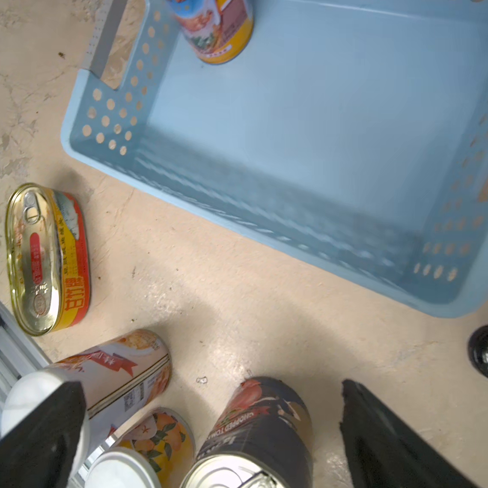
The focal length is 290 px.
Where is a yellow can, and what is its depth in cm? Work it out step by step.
Position in the image: (49, 266)
Endpoints: (7, 261), (87, 255)
Span in pixels = √((87 − 7)² + (261 − 255)²) = 80 px
True span ≈ 8.3 cm
Depth = focal length × true span / span in pixels = 290 × 8.3 / 80 = 30.1 cm
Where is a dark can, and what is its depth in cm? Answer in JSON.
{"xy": [254, 458], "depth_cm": 15.8}
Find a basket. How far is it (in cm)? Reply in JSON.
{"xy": [365, 144], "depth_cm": 24.1}
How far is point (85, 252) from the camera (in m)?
0.32
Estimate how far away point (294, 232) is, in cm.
25.5
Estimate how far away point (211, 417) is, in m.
0.27
